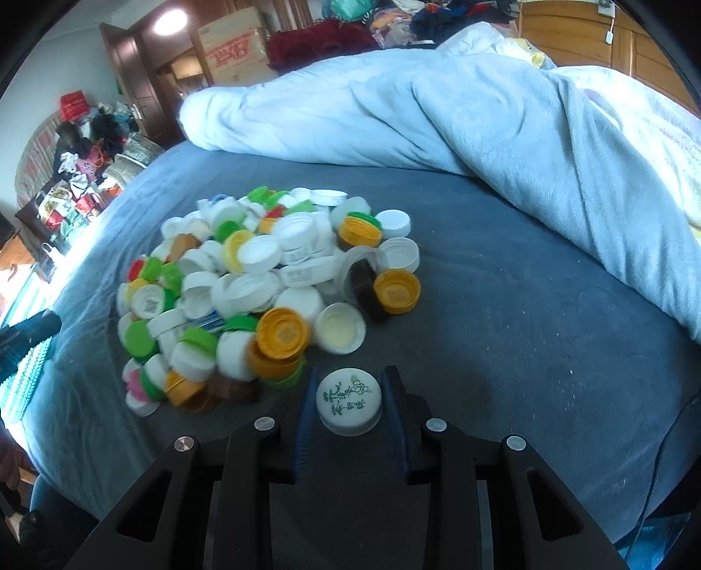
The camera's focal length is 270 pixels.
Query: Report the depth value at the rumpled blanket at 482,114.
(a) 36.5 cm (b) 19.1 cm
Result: b
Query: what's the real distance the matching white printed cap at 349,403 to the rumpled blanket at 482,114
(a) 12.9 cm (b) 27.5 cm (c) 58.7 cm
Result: b
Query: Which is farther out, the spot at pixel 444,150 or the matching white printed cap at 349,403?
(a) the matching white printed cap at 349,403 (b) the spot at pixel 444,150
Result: b
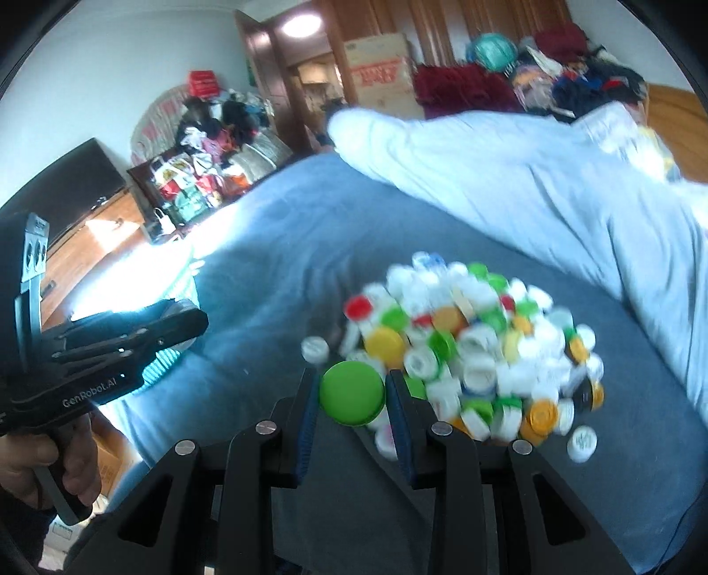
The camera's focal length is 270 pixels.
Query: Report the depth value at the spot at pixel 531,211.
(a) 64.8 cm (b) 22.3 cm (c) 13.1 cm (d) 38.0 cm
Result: d
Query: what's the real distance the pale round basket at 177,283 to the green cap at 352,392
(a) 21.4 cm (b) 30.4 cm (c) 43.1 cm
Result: b
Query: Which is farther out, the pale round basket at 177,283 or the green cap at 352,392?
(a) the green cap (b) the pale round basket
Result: b
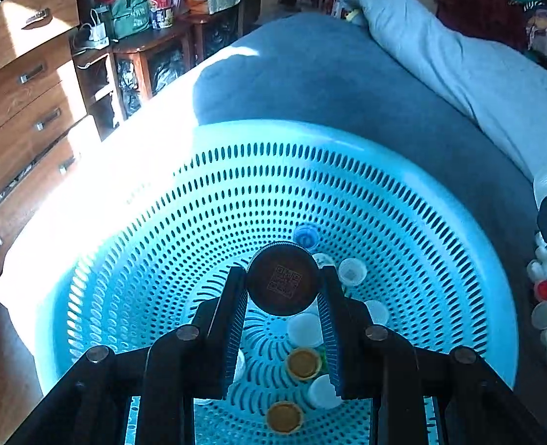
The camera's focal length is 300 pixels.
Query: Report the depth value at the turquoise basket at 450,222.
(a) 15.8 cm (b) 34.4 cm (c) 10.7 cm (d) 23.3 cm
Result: d
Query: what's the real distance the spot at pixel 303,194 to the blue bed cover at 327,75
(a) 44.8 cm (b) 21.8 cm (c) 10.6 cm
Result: a
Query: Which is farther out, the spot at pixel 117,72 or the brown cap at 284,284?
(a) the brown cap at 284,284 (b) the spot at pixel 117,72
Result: b
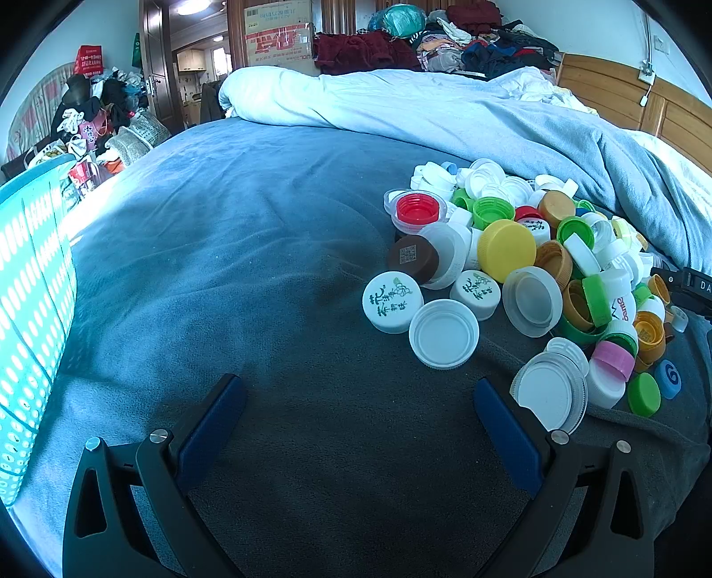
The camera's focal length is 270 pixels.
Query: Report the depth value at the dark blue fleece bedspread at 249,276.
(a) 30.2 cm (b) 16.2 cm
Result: b
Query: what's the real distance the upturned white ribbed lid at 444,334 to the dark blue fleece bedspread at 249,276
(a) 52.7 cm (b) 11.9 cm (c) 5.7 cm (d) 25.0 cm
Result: b
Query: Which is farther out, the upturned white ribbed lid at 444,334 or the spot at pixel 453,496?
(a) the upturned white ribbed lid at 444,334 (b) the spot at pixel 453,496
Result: a
